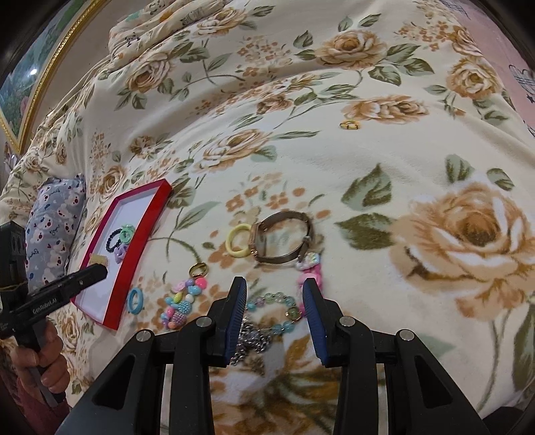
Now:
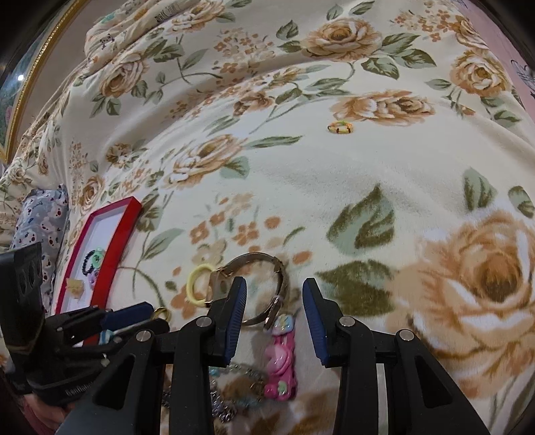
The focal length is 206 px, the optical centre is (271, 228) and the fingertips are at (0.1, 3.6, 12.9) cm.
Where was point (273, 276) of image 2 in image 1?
[301, 228]
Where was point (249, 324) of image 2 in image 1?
[282, 262]
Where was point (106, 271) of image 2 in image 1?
[137, 244]
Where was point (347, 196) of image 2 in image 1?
[356, 172]
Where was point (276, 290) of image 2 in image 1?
[305, 235]
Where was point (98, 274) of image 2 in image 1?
[127, 247]
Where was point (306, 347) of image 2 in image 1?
[331, 275]
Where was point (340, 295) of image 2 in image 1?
[353, 236]
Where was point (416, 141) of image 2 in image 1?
[410, 135]
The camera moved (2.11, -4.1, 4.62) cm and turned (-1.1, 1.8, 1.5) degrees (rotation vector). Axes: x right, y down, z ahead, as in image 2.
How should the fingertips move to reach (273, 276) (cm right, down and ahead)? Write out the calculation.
Match in image 1: (301, 228)
Lens distortion: small
With the camera's turn undone = (301, 228) rotated by (1.1, -1.8, -1.5) degrees = (294, 223)
Disparity in y = 223 − 276 = -53 px
Pixels from centre = 223 − 228 = -5 px
Depth = (focal length × move down − pixels from centre × move ahead) / disparity = (206 × (-4.1) − (-5) × 4.62) / (-53) = (-844.6 − (-23.1)) / (-53) = -821.5 / (-53) = 15.5 cm
Right of the camera = (x − centre x) × depth / focal length = (273 − 271) × 15.5 / 206 = 0.2 cm
Down from the camera = (y − centre y) × depth / focal length = (276 − 228) × 15.5 / 206 = 3.6 cm
From the fingertips = (right, down, depth) − fingertips = (0.2, 3.6, 15.5) − (0.1, 3.6, 12.9) = (0.1, 0.0, 2.6) cm
Between the fingers? no
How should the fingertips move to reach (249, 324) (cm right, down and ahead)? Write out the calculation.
Match in image 1: (282, 262)
Lens distortion: too large to triangulate
Depth by eye ≈ 13.4 cm
Right of the camera ≈ -1.6 cm
Down from the camera ≈ 6.8 cm
From the fingertips = (right, down, depth) − fingertips = (-1.6, 6.8, 13.4) − (0.1, 3.6, 12.9) = (-1.7, 3.2, 0.5) cm
Between the fingers? no
